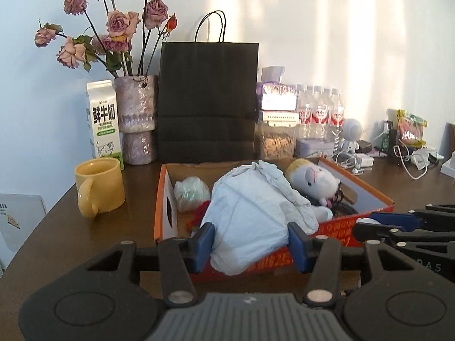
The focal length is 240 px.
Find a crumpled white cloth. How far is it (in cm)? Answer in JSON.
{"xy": [252, 211], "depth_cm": 14.6}
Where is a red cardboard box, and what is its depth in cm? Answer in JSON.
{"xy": [344, 228], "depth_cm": 28.3}
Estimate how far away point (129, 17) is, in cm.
39.7
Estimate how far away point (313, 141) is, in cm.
68.3
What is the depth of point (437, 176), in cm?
64.9
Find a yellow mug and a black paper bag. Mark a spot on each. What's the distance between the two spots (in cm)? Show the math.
Yellow mug: at (98, 186), depth ≈ 34.8 cm
Black paper bag: at (207, 102), depth ≈ 58.5 cm
Difference across the image ≈ 25.1 cm
Depth difference = 58.5 − 34.8 = 23.7 cm
Straight-line distance = √(difference across the image² + depth difference²) = √(25.1² + 23.7²) = 34.5 cm
